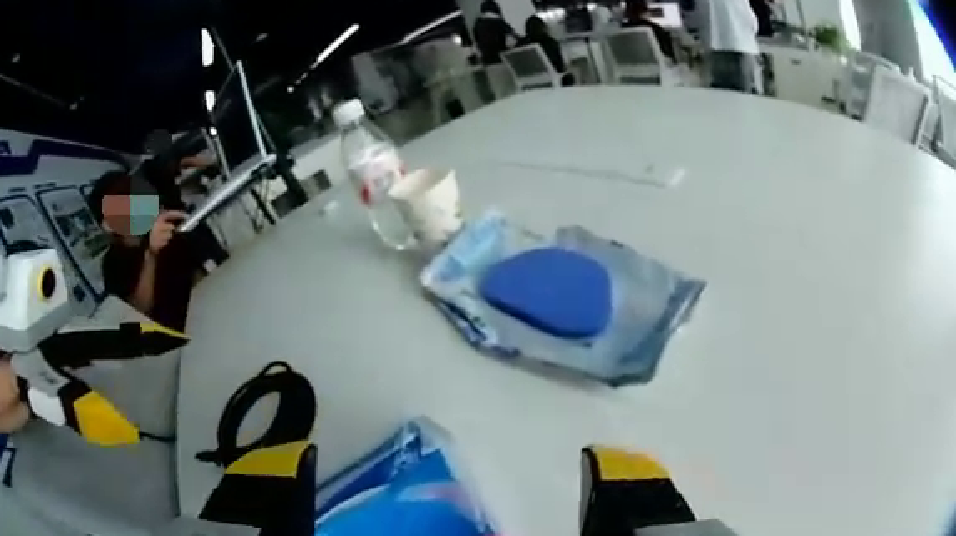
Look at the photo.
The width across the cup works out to 0.056 metres.
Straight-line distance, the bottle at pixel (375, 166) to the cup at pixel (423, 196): 0.085 metres.
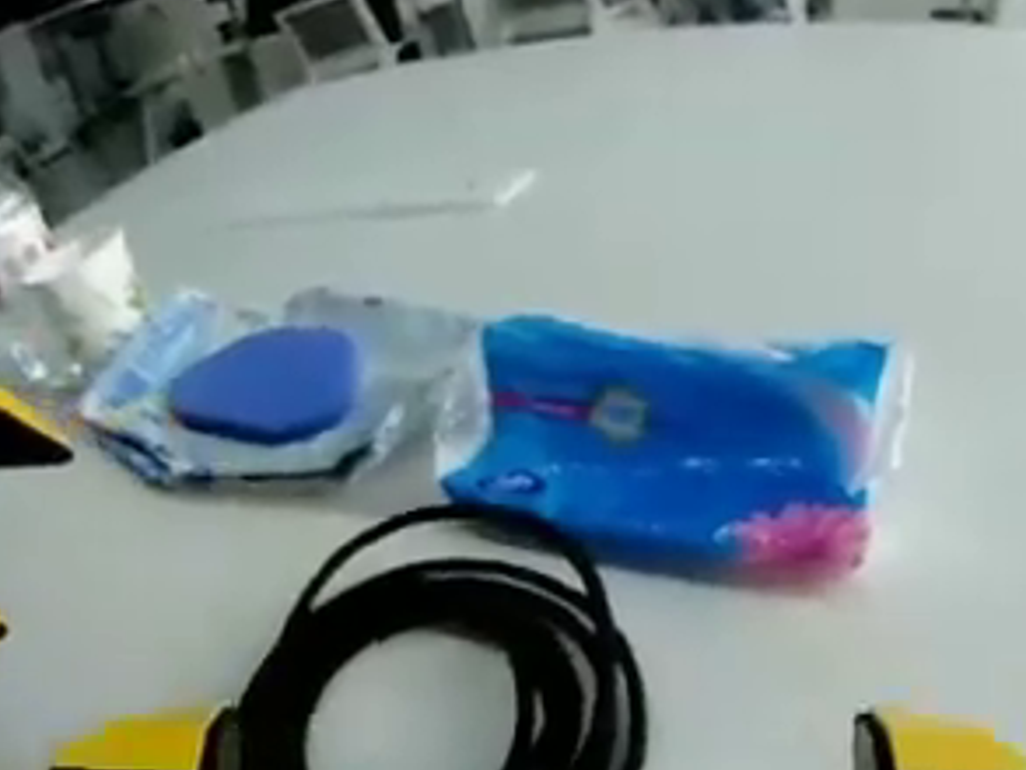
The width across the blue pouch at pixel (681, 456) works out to 0.070 metres.
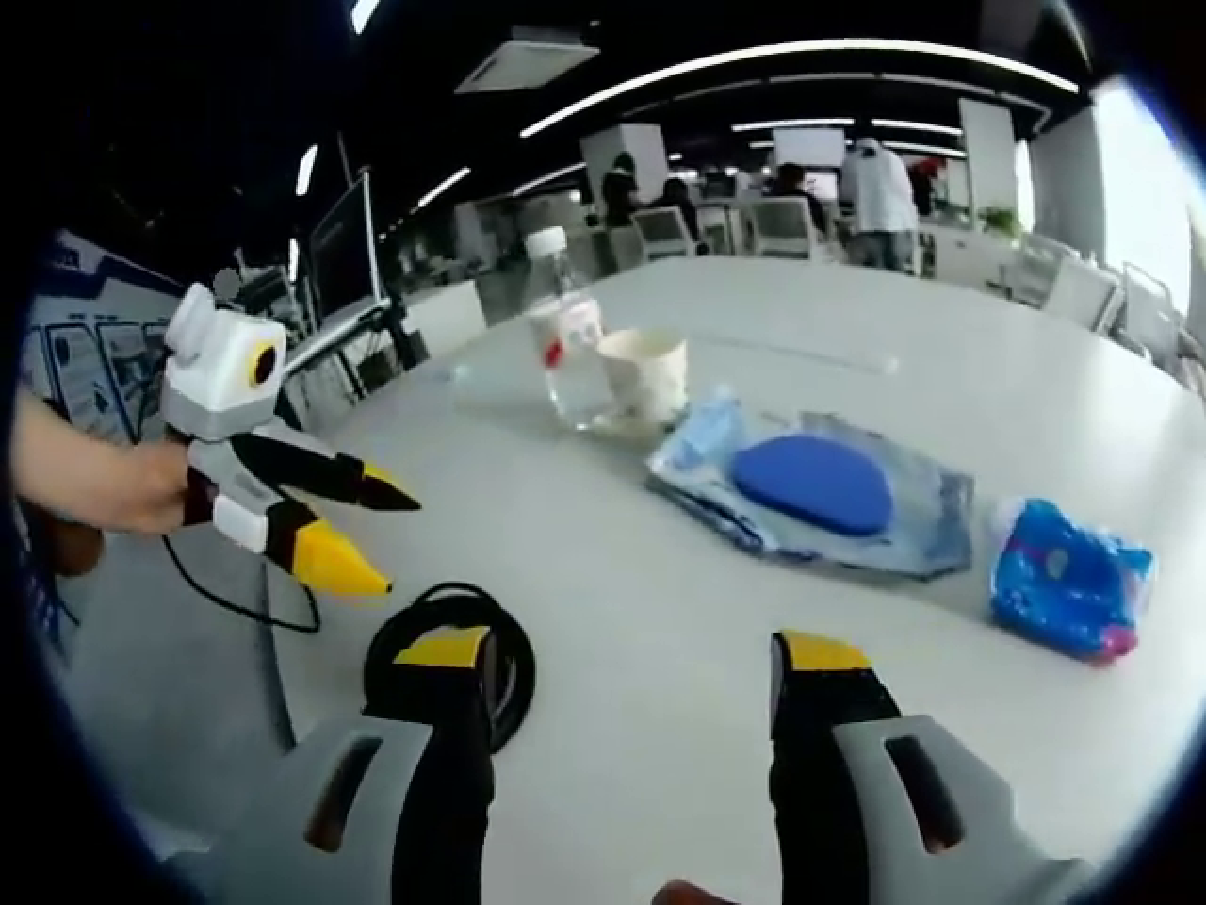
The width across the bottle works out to 0.055 metres.
